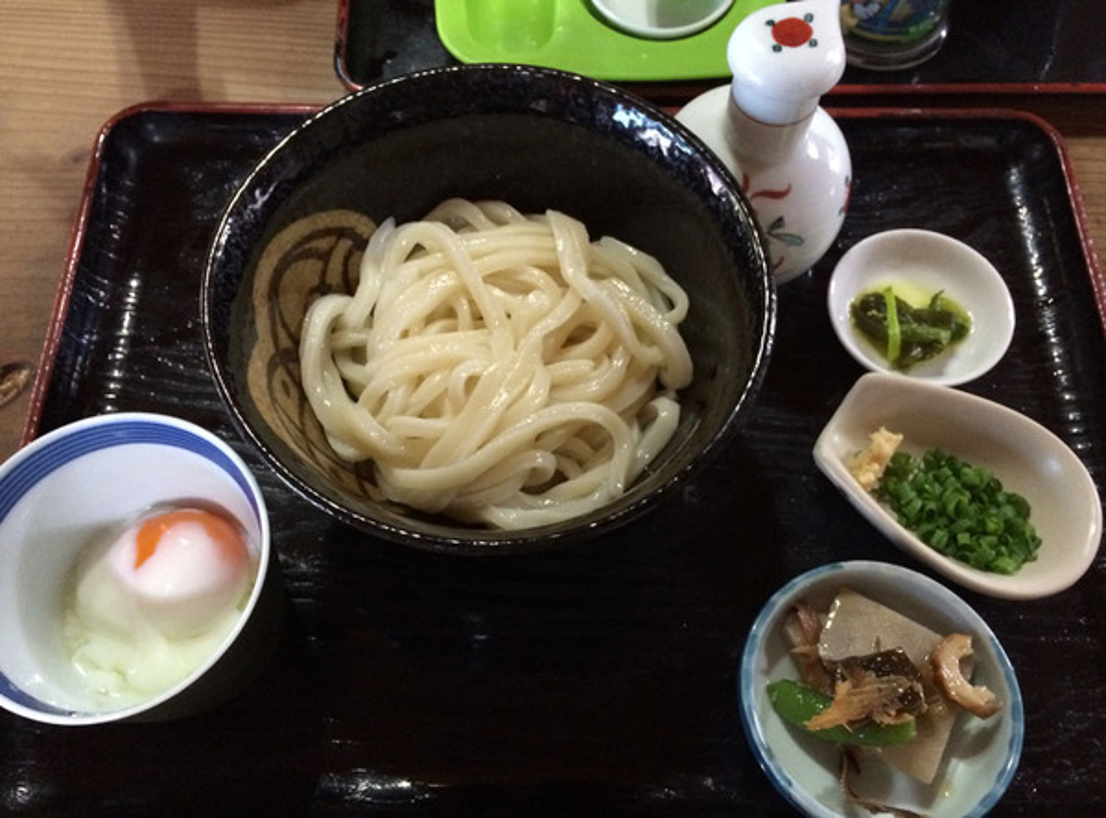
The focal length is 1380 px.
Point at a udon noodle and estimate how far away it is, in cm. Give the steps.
Position in the image: (500, 365)
Edge pixels: (301, 358), (688, 369)
Span in pixels = √((688 − 301)² + (369 − 358)²) = 387 px
Actual span ≈ 13.2 cm
Depth = focal length × actual span / span in pixels = 1380 × 13.2 / 387 = 47.1 cm
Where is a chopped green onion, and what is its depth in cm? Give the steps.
Position in the image: (961, 511)
Edge pixels: (887, 468), (1036, 553)
Span in pixels = √((1036 − 887)² + (553 − 468)²) = 172 px
Actual span ≈ 6.0 cm
Depth = focal length × actual span / span in pixels = 1380 × 6.0 / 172 = 48.1 cm
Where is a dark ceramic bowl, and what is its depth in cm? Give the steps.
Position in the image: (518, 170)
Edge pixels: (203, 292), (756, 231)
Span in pixels = √((756 − 203)² + (292 − 231)²) = 556 px
Actual span ≈ 18.5 cm
Depth = focal length × actual span / span in pixels = 1380 × 18.5 / 556 = 45.9 cm
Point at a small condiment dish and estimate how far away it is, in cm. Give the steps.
Position in the image: (977, 446)
Edge pixels: (841, 402), (1095, 546)
Span in pixels = √((1095 − 841)² + (546 − 402)²) = 292 px
Actual span ≈ 10.4 cm
Depth = focal length × actual span / span in pixels = 1380 × 10.4 / 292 = 49.2 cm
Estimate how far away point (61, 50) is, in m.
0.62
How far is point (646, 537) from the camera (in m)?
0.48
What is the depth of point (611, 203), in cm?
48.9
